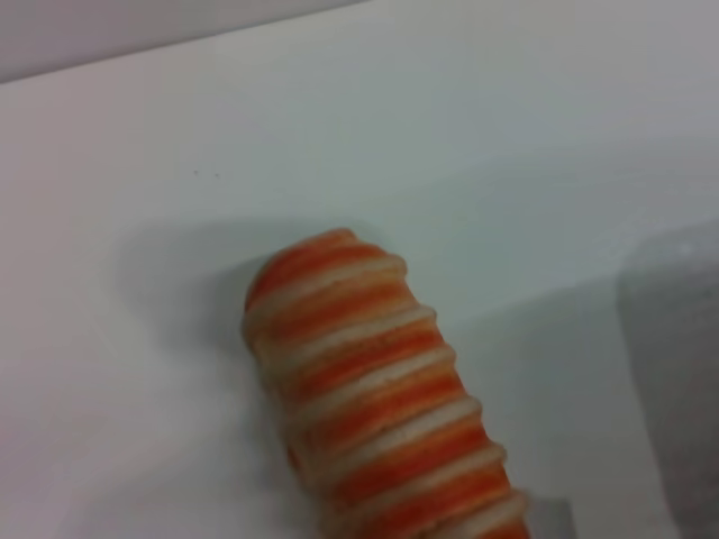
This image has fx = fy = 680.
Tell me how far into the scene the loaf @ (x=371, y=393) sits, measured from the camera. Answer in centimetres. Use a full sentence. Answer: Looking through the camera, the loaf @ (x=371, y=393) is about 20.9 cm away.
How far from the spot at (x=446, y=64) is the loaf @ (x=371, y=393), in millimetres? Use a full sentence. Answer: The straight-line distance between the loaf @ (x=371, y=393) and the spot at (x=446, y=64) is 173 mm.
